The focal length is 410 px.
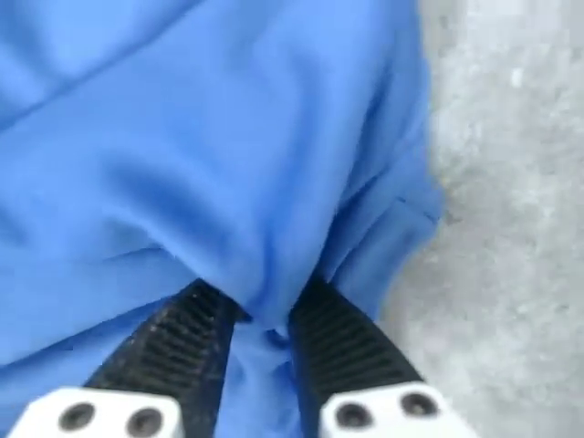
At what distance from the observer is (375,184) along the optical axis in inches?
3.93

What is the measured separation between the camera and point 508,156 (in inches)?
3.80

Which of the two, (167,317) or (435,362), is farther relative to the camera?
(435,362)

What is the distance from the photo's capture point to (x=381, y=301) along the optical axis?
11.7 cm

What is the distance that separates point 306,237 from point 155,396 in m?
0.047

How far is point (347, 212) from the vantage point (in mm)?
103

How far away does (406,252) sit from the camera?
0.108 m

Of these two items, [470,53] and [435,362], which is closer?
[470,53]

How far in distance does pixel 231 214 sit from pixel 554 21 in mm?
80

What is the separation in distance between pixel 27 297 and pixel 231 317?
0.064 m

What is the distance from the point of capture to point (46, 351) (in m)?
0.136

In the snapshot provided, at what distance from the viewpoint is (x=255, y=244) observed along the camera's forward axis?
0.107 m

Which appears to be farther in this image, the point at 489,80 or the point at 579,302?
the point at 579,302

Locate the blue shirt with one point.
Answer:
(229,164)

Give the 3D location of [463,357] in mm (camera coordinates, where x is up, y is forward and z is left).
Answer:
(-46, 134, -57)

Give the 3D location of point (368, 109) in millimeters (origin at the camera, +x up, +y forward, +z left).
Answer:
(23, 89, -18)

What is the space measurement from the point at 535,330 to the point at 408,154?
0.245 ft

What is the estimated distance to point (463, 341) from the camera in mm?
130
